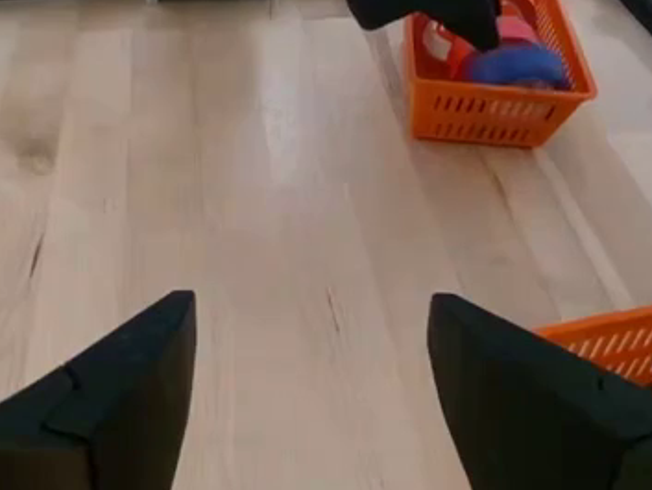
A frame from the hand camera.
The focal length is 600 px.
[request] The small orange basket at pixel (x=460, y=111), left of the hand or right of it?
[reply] right
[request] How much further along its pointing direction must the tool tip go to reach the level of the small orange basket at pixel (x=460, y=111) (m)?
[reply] 0.29
